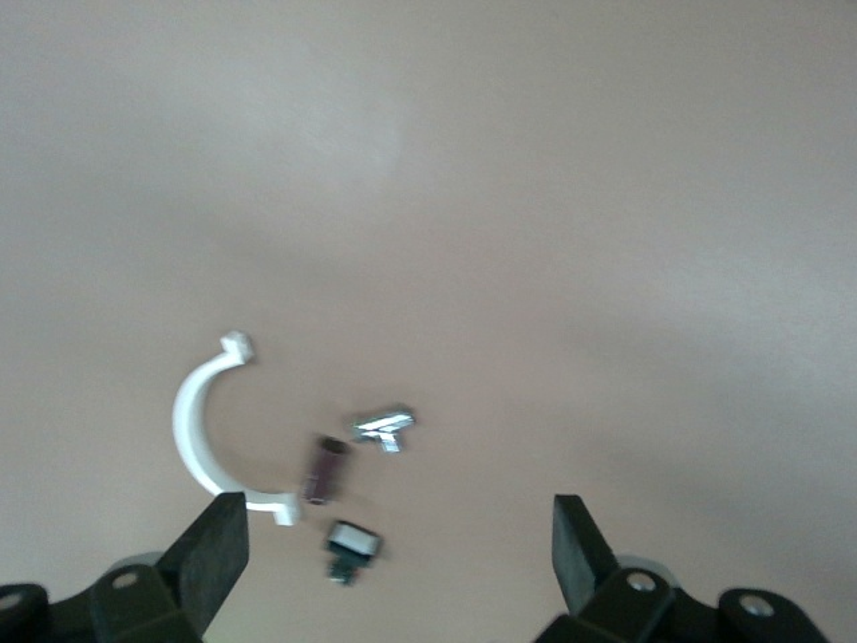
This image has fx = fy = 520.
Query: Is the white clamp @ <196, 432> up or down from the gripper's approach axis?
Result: It's down.
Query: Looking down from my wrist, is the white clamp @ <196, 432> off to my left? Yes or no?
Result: Yes
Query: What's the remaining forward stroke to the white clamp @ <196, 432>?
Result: Something like 363 millimeters.
